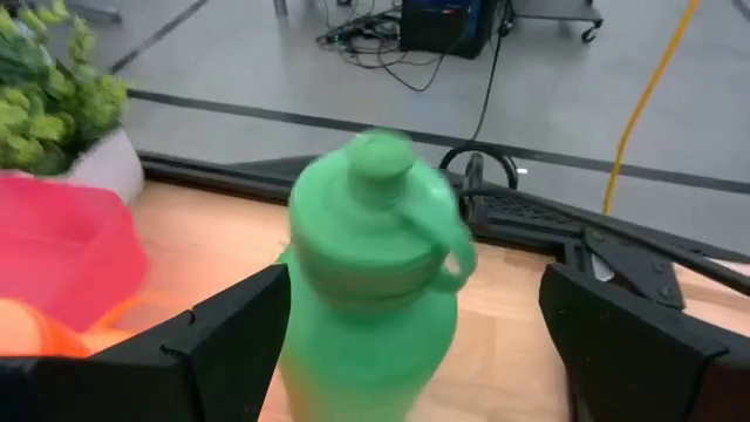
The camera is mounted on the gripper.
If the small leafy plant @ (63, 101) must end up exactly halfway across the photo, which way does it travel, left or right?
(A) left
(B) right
(B)

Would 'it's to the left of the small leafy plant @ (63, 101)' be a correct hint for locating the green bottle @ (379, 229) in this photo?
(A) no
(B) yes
(A)

